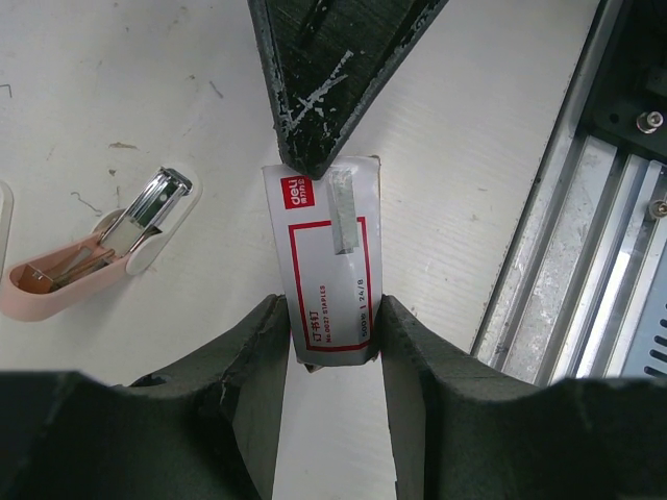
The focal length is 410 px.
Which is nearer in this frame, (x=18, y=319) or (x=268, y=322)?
(x=268, y=322)

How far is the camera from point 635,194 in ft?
0.836

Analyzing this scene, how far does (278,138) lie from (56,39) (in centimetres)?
21.3

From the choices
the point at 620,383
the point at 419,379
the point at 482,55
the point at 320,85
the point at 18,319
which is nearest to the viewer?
the point at 620,383

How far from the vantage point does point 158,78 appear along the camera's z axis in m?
0.238

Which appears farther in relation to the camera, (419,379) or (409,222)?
(409,222)

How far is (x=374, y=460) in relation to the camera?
0.760ft

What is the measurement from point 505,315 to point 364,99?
18.3 centimetres

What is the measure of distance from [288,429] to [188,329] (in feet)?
0.261

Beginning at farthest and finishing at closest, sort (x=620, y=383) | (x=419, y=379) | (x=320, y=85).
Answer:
1. (x=320, y=85)
2. (x=419, y=379)
3. (x=620, y=383)

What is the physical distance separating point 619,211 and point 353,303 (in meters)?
0.216

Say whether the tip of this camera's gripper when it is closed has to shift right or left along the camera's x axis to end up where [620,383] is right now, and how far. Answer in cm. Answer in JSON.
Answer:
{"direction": "right", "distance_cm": 2.3}

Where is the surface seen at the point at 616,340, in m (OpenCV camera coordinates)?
(0.173, 0.053, 0.247)

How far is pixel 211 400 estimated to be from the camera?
2.38 inches

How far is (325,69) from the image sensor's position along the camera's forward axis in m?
0.105

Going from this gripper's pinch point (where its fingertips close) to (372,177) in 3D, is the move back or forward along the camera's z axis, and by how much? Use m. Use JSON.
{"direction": "back", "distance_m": 0.018}

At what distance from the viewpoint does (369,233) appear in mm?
133

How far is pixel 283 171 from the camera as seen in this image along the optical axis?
0.128 meters

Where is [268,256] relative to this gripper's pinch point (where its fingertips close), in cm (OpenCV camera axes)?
(-3.8, -1.7, 8.6)

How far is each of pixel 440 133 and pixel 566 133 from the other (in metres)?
0.082

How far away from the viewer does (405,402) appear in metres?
0.089

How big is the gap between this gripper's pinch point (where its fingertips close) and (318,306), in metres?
0.018

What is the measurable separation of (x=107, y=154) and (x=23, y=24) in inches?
3.58

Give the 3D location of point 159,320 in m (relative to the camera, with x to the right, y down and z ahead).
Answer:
(-0.098, 0.037, 0.229)

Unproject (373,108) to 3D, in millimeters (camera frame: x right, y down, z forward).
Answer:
(24, -87, 245)

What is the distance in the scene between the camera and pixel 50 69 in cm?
23.5
